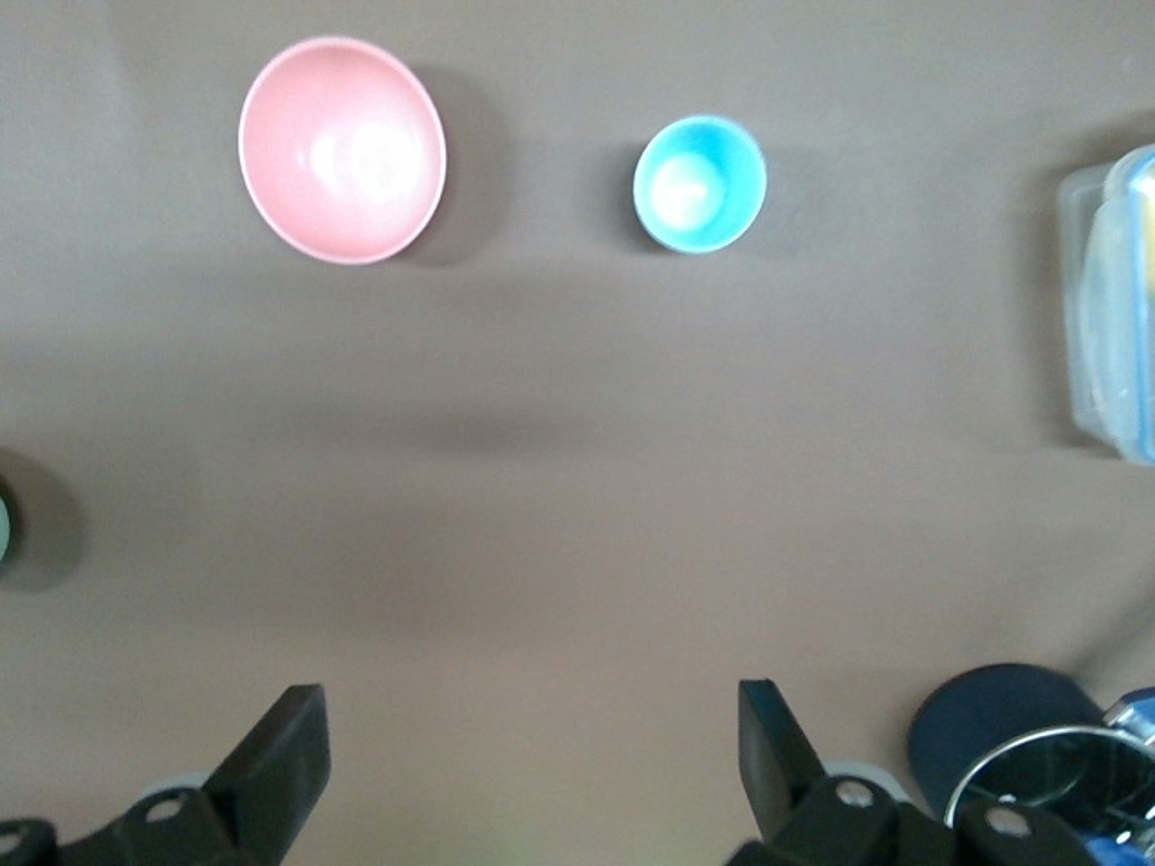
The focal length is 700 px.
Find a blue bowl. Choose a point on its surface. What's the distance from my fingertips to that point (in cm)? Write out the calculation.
Where the fingertips would meet: pixel (536, 690), depth ≈ 16.4 cm
Blue bowl: pixel (699, 179), depth ≈ 48.3 cm
Forward = object depth − fingertip depth = 48.3 − 16.4 = 31.9 cm
Right of the fingertips ≈ 9.2 cm
Down from the fingertips ≈ -23.8 cm
Straight-line distance = √(forward² + right² + down²) = √(31.9² + 9.2² + (-23.8)²) = 40.8 cm
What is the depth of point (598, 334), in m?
0.523
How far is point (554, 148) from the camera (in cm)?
48.8
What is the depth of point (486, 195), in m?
0.500
